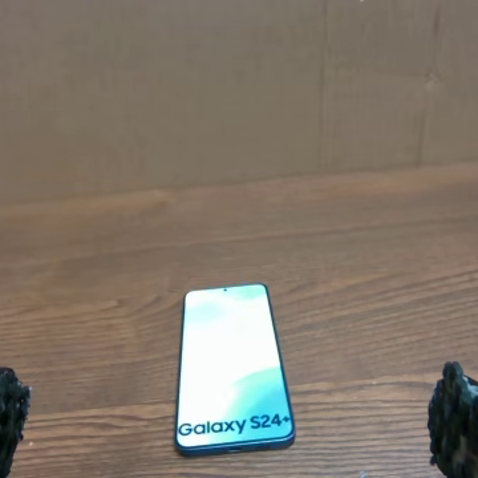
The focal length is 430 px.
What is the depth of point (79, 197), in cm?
61.7
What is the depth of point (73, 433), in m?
0.282
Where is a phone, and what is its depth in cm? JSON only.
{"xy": [234, 404], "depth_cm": 28.1}
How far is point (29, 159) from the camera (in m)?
0.593
